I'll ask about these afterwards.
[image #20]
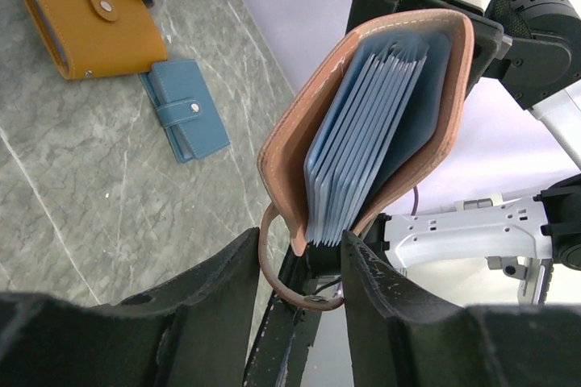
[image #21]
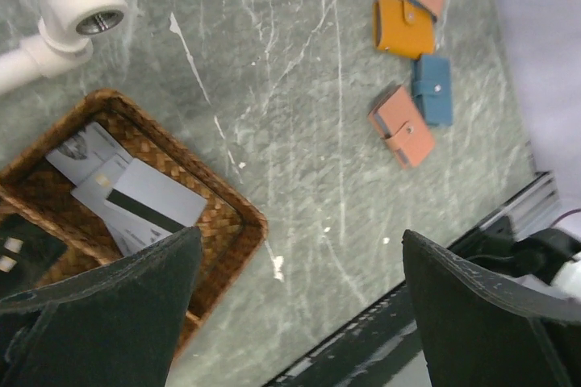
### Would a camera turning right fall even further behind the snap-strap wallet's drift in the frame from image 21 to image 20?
Yes.

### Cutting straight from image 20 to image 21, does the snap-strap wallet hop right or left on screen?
Right.

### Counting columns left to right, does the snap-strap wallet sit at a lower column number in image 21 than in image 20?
No.

